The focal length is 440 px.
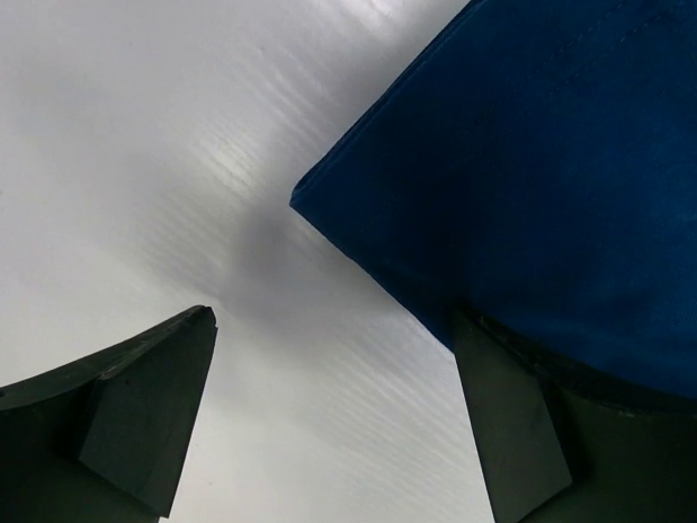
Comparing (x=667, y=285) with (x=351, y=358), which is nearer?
(x=667, y=285)

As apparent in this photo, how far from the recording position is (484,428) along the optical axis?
0.115m

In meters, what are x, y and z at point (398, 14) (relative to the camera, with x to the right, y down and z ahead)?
(0.013, -0.066, 0.118)

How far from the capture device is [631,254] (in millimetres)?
134

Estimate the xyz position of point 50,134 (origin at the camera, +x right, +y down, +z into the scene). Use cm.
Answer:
(-9.8, -4.2, 14.4)

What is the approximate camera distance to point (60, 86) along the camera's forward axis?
0.450 ft

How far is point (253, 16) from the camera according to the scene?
0.403ft

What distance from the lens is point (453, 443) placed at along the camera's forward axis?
6.90 inches

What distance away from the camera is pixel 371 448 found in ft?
0.596

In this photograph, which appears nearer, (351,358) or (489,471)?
(489,471)

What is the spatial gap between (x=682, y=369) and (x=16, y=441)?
7.12 inches

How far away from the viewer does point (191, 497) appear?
0.682 feet

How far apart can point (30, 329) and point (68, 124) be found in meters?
0.090

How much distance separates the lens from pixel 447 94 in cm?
12.5

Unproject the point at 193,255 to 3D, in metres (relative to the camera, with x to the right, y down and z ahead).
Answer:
(-0.055, -0.002, 0.156)

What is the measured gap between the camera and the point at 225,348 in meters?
0.170

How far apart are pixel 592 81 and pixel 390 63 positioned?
2.16 inches

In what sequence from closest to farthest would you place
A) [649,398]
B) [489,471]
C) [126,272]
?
[649,398]
[489,471]
[126,272]

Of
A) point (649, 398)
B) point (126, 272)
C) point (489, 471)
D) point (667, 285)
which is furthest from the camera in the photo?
point (126, 272)

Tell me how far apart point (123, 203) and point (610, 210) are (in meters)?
0.157

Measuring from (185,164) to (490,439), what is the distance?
12.2 centimetres

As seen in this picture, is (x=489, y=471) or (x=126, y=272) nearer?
(x=489, y=471)

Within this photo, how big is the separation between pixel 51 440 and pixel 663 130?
157 mm
